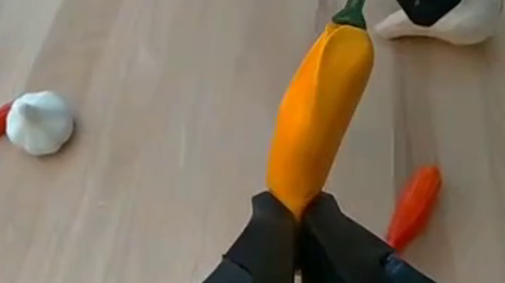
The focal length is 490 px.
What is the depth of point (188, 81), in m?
0.303
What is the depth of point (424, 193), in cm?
23.5
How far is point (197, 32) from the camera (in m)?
0.324
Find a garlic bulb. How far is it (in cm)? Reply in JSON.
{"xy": [39, 126], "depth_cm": 27.1}
